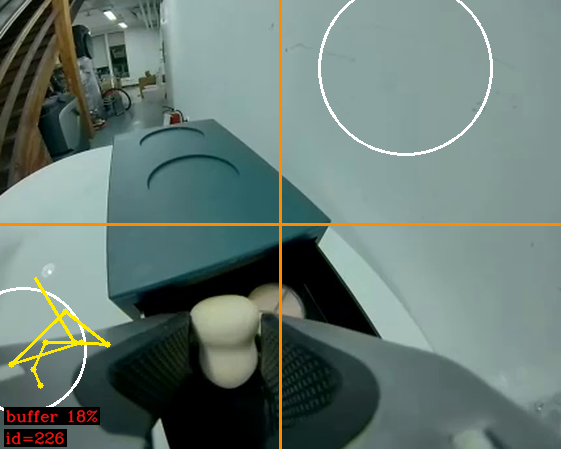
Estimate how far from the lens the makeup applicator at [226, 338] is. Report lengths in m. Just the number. 0.106
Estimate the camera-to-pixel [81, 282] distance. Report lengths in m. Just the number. 0.127
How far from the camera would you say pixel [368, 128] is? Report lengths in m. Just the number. 0.193
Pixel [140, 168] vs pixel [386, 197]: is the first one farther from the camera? no
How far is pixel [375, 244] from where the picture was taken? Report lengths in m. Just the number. 0.220
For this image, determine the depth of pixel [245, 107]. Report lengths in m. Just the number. 0.413
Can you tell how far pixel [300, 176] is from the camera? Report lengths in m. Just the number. 0.312
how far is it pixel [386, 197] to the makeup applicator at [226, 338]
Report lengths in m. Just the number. 0.190
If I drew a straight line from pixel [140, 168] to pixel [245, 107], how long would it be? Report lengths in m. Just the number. 0.340
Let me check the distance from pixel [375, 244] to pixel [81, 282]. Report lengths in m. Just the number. 0.309
